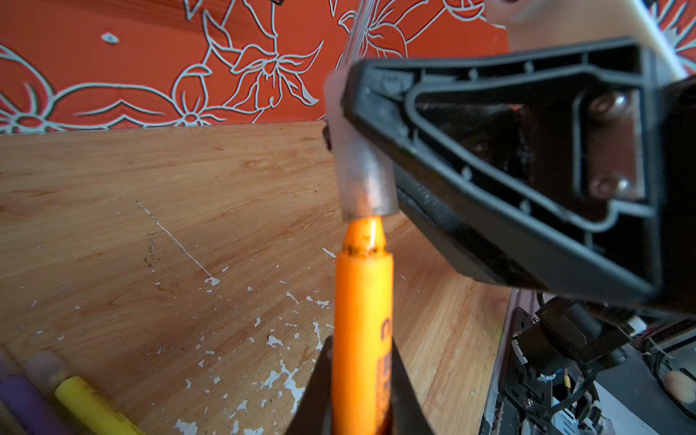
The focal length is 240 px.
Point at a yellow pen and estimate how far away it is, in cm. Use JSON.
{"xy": [112, 423], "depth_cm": 19.1}
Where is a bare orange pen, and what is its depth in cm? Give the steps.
Position in the image: (361, 366)
Endpoints: (334, 325), (391, 326)
Size in the image = sqrt((391 - 334)^2 + (326 - 325)^2) = 57 px
True size ≈ 1.4 cm
Depth = focal length * true size / size in the image = 240 * 1.4 / 57 = 5.9 cm
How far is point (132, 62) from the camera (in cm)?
43.7
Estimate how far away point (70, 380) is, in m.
0.200
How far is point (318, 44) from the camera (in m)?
0.702
